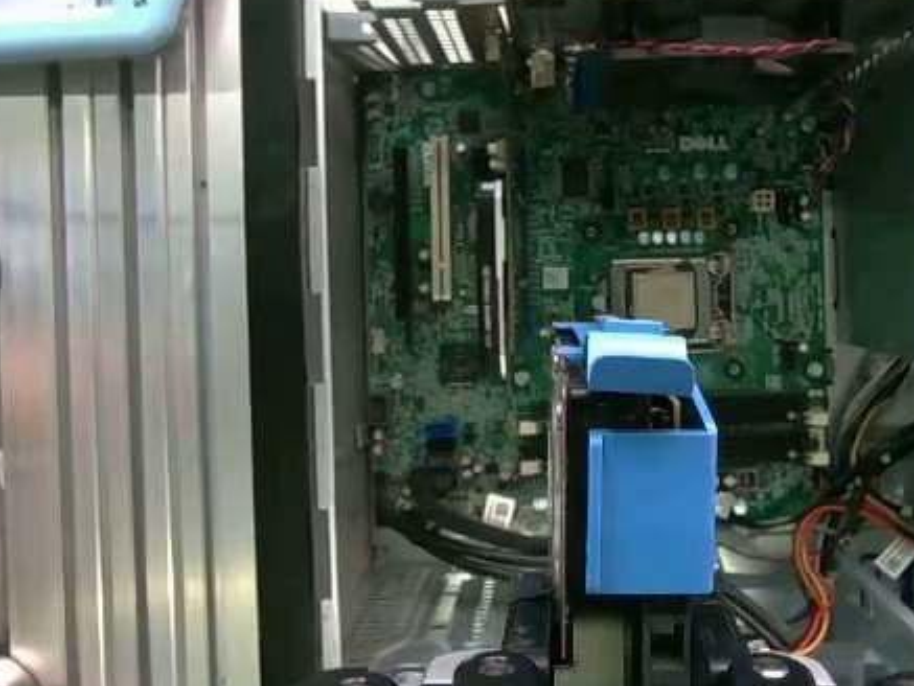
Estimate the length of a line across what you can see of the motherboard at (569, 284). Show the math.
Real span ≈ 24.2 cm
Edge pixels: (368, 281), (824, 288)
Apparent span = √((824 − 368)² + (288 − 281)²) = 456 px
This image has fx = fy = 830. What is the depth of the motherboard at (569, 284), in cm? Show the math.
Distance from the camera = focal length × real span ÷ apparent span = 830 × 24.2 ÷ 456 = 44.0 cm
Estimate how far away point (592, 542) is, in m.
0.12
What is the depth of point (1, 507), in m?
0.45
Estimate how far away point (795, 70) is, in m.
0.34
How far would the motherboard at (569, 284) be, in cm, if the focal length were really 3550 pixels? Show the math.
Distance from the camera = focal length × real span ÷ apparent span = 3550 × 24.2 ÷ 456 = 188.4 cm
